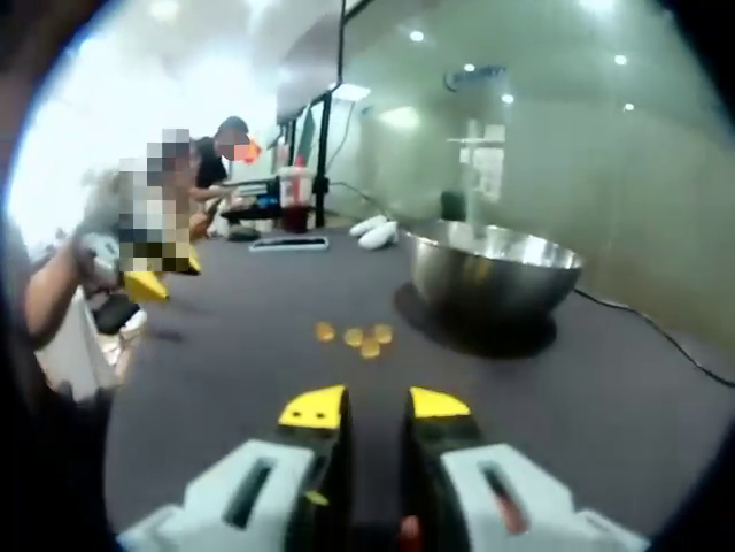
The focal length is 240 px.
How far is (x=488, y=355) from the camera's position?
0.606ft

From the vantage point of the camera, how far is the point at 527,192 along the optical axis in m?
0.471

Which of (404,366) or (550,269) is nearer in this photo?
(550,269)

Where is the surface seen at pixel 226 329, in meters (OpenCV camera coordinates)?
(-0.142, 0.048, 0.194)

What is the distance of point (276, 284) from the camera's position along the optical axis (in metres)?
0.304

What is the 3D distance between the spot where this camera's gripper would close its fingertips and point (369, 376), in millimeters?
39

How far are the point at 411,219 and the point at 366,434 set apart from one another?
0.822m

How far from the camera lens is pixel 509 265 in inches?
5.42

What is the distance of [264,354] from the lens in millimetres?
171

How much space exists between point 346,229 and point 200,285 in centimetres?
50.0

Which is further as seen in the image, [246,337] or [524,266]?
[246,337]

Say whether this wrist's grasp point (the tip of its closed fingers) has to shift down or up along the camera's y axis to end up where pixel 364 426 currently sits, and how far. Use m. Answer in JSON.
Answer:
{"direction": "down", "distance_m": 0.029}

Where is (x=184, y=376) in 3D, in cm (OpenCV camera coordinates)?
(-14.4, 7.3, 12.7)

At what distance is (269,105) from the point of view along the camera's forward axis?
2211 mm

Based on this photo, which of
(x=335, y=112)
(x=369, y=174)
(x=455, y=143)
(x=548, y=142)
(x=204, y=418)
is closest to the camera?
(x=204, y=418)

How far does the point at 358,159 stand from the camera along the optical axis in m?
1.080

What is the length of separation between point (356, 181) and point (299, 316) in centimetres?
104.3

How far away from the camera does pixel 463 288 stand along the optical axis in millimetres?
167

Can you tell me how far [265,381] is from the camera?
0.472 ft

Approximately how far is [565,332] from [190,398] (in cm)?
35.8

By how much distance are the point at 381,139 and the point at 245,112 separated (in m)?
2.571

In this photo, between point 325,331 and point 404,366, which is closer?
point 404,366

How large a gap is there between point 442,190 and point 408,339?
633mm

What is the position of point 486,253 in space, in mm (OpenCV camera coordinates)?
(140, -32, 288)

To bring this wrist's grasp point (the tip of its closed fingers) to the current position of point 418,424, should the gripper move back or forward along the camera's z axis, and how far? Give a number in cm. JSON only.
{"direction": "back", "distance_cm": 5.3}

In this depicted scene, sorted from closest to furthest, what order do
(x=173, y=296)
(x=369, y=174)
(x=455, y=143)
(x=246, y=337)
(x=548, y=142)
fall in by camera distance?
1. (x=246, y=337)
2. (x=173, y=296)
3. (x=548, y=142)
4. (x=455, y=143)
5. (x=369, y=174)

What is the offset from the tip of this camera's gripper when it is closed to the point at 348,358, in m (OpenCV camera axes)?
(-0.033, 0.006, 0.051)
